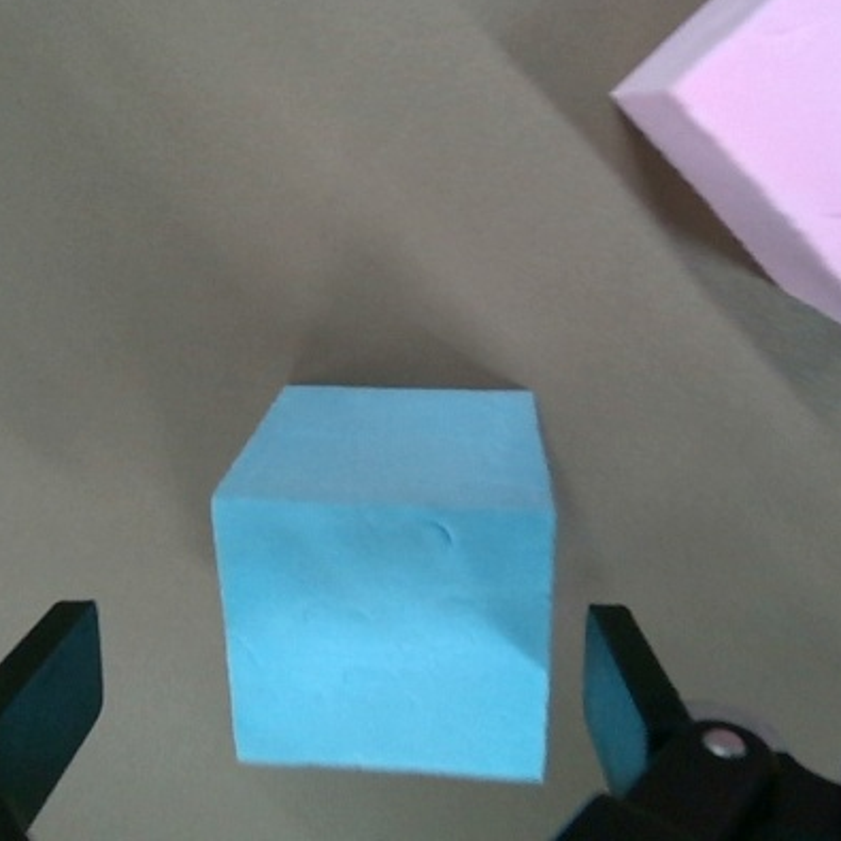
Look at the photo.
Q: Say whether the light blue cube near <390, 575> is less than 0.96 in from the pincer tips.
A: no
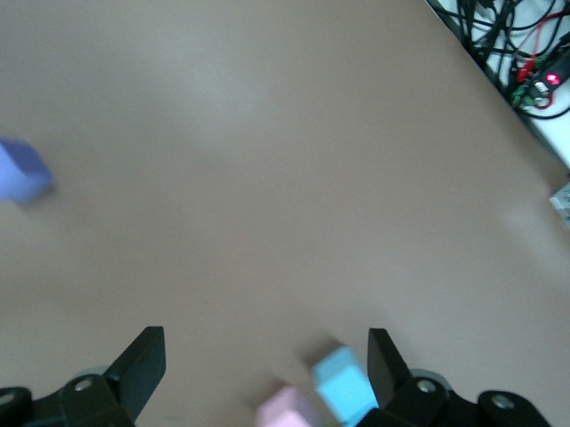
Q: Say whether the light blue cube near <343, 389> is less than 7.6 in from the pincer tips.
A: no
